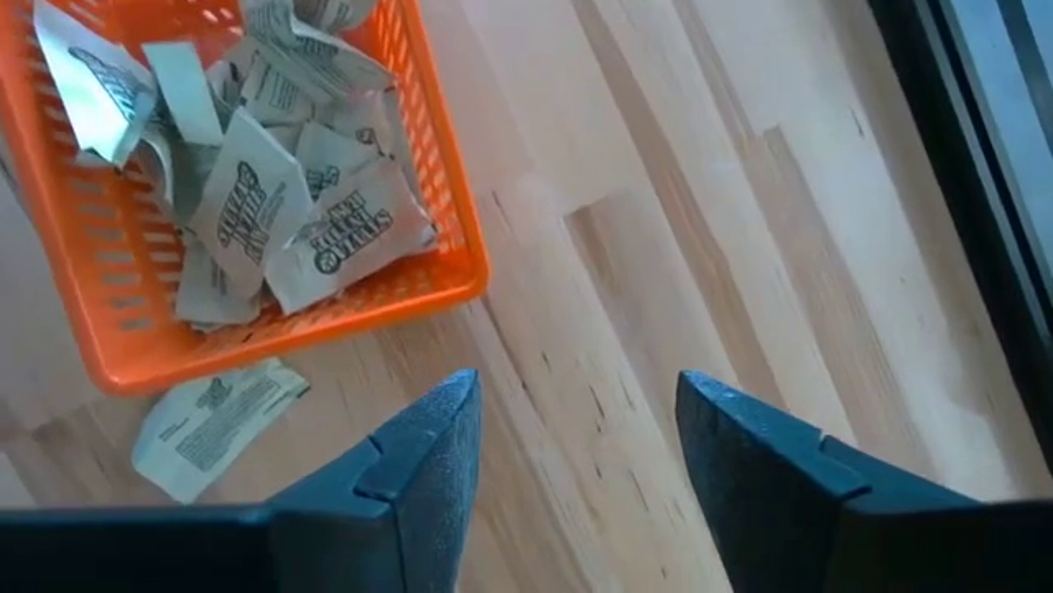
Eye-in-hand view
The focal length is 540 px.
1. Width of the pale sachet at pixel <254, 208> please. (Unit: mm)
A grasp on the pale sachet at pixel <254, 208> requires a jaw opening of about 33 millimetres.
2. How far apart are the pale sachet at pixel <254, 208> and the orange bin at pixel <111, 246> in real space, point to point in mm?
From the pale sachet at pixel <254, 208> to the orange bin at pixel <111, 246> it is 41 millimetres.
